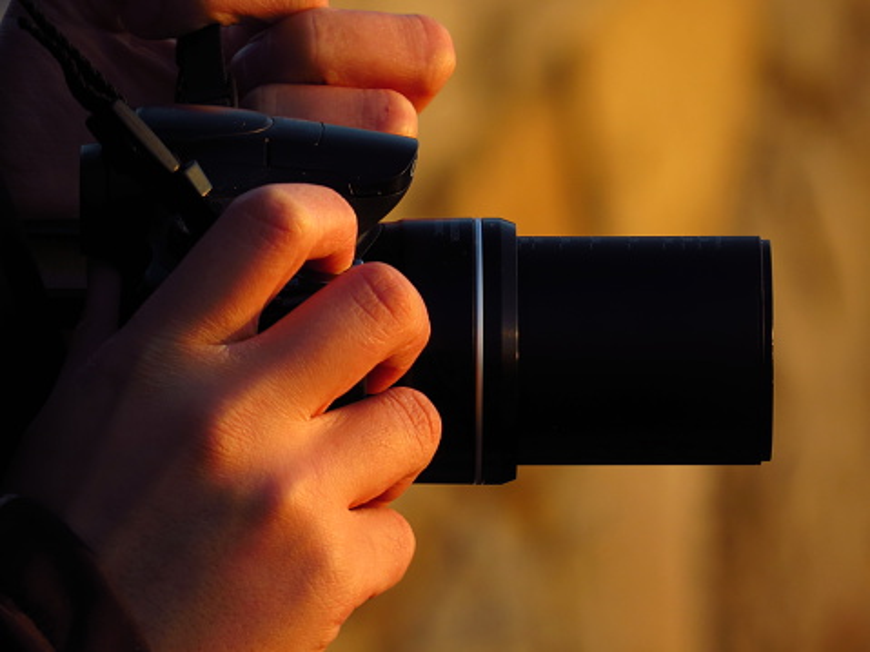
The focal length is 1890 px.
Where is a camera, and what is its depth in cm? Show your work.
Position in the image: (491, 302)
Edges: (82, 155), (769, 411)
Apparent size = sqrt((769 - 82)**2 + (411 - 155)**2) = 733 px
True size ~ 18.0 cm
Depth = focal length * true size / apparent size = 1890 * 18.0 / 733 = 46.4 cm
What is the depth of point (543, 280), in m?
0.47
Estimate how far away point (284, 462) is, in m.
0.40
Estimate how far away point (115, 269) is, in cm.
43.5
